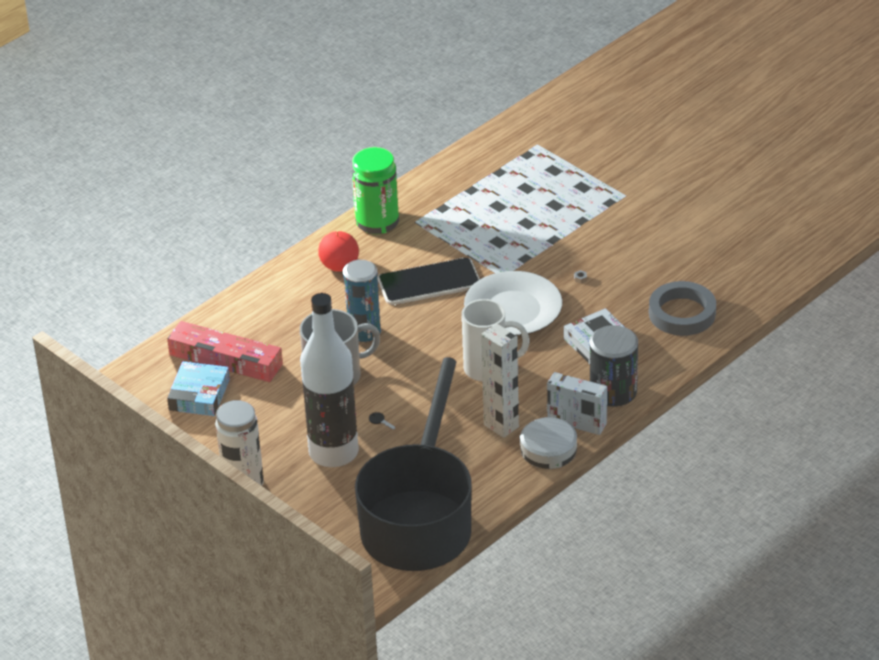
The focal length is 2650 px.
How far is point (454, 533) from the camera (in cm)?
382.3
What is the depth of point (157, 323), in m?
5.245
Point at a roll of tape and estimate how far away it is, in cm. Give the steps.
Pixel: (682, 324)
Edges: (649, 308), (715, 308)
Size in pixels = 715 - 649 = 66 px
Actual size ~ 10.5 cm
Distance from the camera = focal length * actual size / size in pixels = 2650 * 10.5 / 66 = 421.6 cm
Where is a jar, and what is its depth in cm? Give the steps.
Pixel: (375, 191)
Edges: (372, 147), (378, 234)
Size in pixels = sqrt((378 - 372)**2 + (234 - 147)**2) = 87 px
Actual size ~ 14.7 cm
Distance from the camera = focal length * actual size / size in pixels = 2650 * 14.7 / 87 = 447.8 cm
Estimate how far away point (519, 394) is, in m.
4.122
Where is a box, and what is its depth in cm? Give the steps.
Pixel: (225, 351)
Edges: (169, 336), (281, 366)
Size in pixels = sqrt((281 - 169)**2 + (366 - 336)**2) = 116 px
Actual size ~ 18.7 cm
Distance from the camera = focal length * actual size / size in pixels = 2650 * 18.7 / 116 = 427.2 cm
